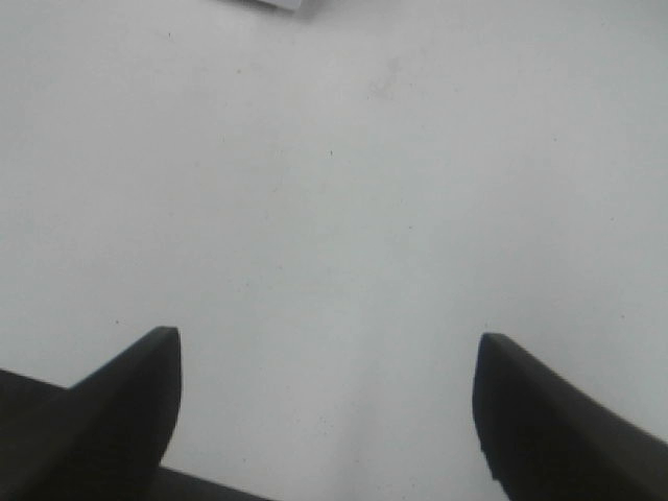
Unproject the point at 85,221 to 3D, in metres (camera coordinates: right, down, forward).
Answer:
(-0.165, -0.007, 0.348)

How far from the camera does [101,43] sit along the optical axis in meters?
0.400

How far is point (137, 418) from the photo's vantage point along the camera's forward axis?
0.091m

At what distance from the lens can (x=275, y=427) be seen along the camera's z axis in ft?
1.013

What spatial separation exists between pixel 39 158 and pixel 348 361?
0.827ft

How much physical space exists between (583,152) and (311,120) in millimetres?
211

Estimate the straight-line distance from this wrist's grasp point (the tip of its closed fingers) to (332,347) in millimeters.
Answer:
213

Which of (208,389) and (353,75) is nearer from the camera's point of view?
(208,389)

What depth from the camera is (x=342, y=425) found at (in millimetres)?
312

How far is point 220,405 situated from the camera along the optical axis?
311 mm

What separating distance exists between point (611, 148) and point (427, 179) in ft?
0.498

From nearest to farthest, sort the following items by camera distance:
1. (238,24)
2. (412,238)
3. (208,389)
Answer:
(208,389), (412,238), (238,24)

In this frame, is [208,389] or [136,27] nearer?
[208,389]

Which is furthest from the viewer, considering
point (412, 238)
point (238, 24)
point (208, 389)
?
point (238, 24)

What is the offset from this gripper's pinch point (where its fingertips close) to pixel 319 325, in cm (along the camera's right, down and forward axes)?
(-1.0, 2.9, 21.4)

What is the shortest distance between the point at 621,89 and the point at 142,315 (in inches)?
16.09

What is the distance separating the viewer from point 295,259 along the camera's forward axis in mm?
350

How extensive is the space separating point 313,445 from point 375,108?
24.4 cm

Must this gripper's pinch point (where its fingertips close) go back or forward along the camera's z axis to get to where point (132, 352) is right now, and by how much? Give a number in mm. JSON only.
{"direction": "back", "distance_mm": 21}

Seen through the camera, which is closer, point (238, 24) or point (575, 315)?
point (575, 315)

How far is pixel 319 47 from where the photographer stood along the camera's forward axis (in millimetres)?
419

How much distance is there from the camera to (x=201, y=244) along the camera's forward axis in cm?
34.9

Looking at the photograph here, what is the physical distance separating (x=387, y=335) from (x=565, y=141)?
0.212 metres

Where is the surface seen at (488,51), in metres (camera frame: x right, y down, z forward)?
(0.127, -0.149, 0.434)

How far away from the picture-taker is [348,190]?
0.374 metres

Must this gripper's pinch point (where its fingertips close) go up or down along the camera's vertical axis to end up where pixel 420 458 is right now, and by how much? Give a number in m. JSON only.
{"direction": "down", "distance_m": 0.102}

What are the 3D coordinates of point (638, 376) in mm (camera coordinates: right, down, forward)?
(197, 94, 343)
